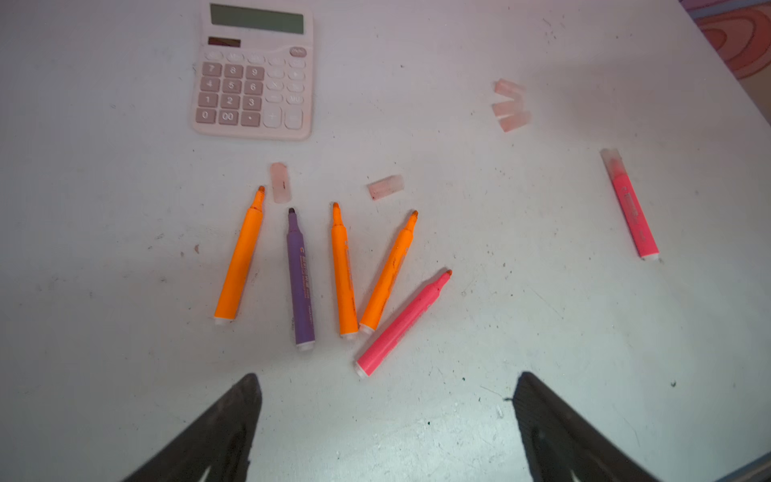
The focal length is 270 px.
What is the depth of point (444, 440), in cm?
22.7
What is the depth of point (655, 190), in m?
0.343
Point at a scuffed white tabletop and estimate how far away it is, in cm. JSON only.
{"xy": [542, 312], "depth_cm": 27.3}
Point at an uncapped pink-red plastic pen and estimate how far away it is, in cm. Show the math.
Location: (402, 323)
Edge pixels: (358, 373), (451, 271)
Size in pixels = √((451 − 358)² + (373 − 271)²) = 138 px
True size ≈ 12.0 cm
Distance from the camera = focal length × true size ÷ size in pixels = 270 × 12.0 ÷ 138 = 23.5 cm
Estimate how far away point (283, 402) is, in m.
0.220
